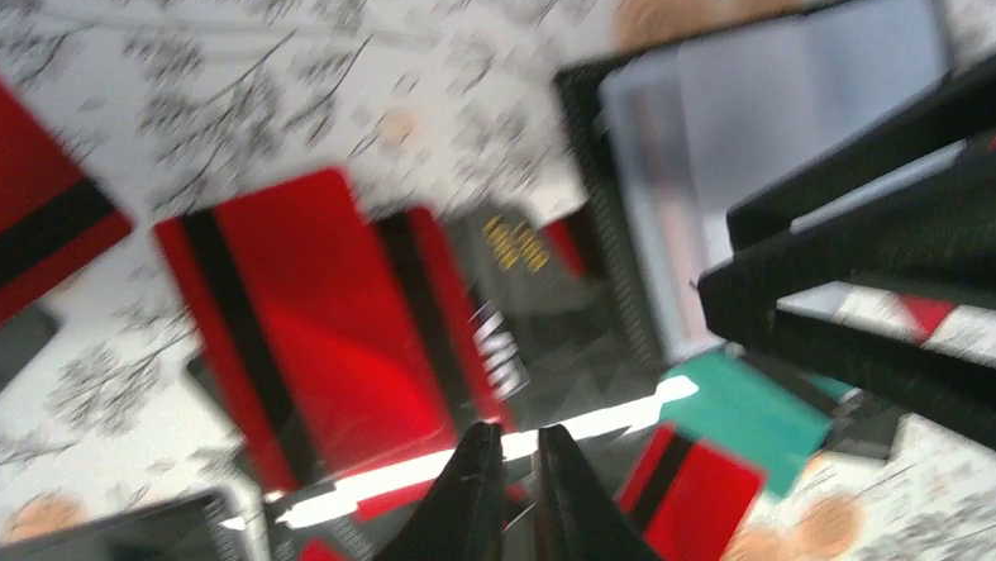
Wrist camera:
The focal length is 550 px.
Q: how much further does the gripper need to advance to be level with the red card at (48, 222)
Give it in cm.
A: 5.8
Q: What lateral offset do the fingertips have to make up to be aligned with the red card at (48, 222) in cm? Use signs: + is left.
A: 12.3
Q: Please tell me how far I should go up or down in the end effector's frame to center on the red card at (48, 222). Give it in cm. Positive means down.
A: -2.0
